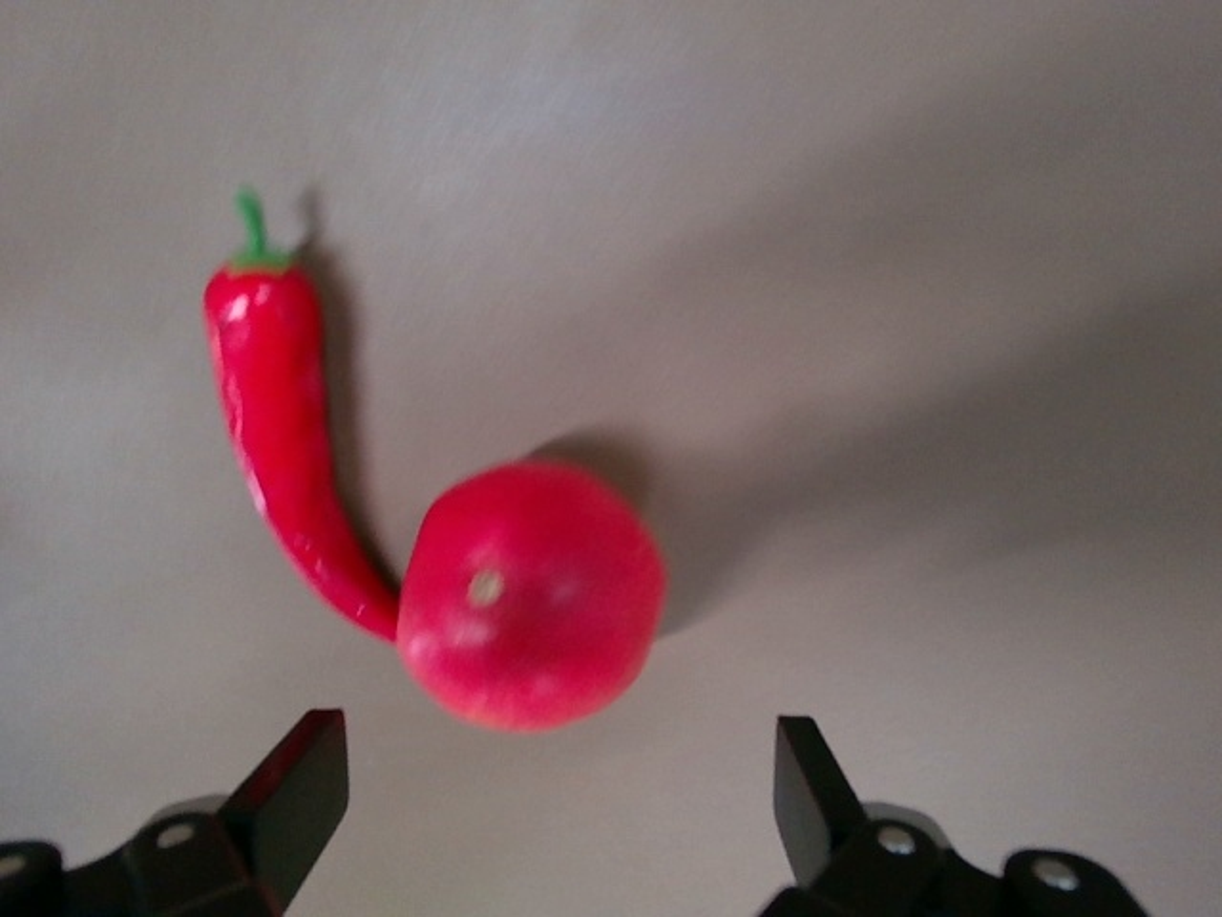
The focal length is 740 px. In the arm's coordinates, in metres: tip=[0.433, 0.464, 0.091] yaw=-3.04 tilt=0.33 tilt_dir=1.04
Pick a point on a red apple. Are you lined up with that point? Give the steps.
Red apple: pixel (537, 574)
Spot straight below the gripper: (598, 642)
Offset right in the picture ≈ -0.015 m
Offset up in the picture ≈ 0.021 m
Picture right, in the arm's axes = (cos(yaw), sin(yaw)) = (cos(-3.04), sin(-3.04)) = (-0.995, -0.101)
Picture up, in the arm's axes = (-sin(yaw), cos(yaw)) = (0.101, -0.995)
Move = offset right × picture right + offset up × picture up = -0.015 × (-0.995, -0.101) + 0.021 × (0.101, -0.995) = (0.017, -0.019) m
New position = tip + move = (0.433, 0.464) + (0.017, -0.019) = (0.450, 0.445) m
Length of the move = √(0.017² + (-0.019)²) = 0.025 m
Lined up (within 0.02 m)? 0.025 ≥ 0.02, so no
